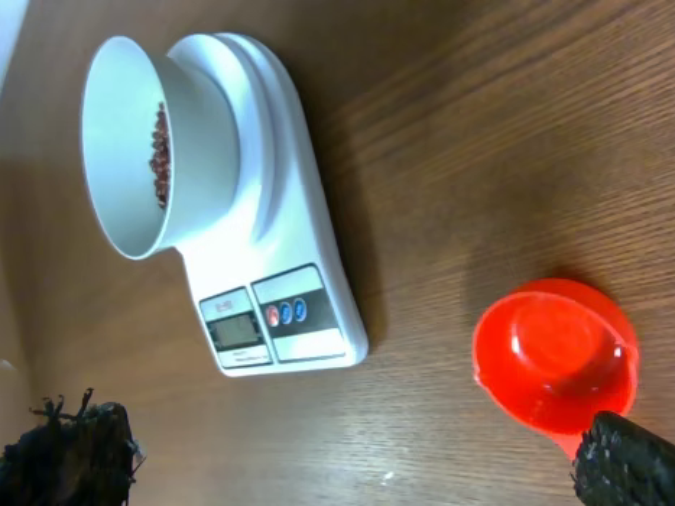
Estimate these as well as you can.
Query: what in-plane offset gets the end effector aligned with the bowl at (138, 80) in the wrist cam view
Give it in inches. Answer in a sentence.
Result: You'd go 5.5 in to the left and 2.1 in up.
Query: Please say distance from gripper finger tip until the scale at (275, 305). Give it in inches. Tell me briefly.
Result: 8.2 in in a straight line.
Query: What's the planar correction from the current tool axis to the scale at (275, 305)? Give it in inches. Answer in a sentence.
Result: Aligning the claw with the scale at (275, 305) in the tool frame takes 2.2 in to the left and 3.1 in down.
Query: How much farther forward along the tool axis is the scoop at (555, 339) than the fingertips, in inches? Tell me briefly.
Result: Roughly 3.3 in ahead of the tips.
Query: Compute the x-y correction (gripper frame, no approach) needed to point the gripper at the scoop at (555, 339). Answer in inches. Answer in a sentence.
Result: To line the gripper up with the scoop at (555, 339) in its own frame, it should move 3.0 in to the right and 1.3 in down.
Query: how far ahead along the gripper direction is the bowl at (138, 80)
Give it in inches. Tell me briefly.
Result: 9.1 in in the pointing direction.
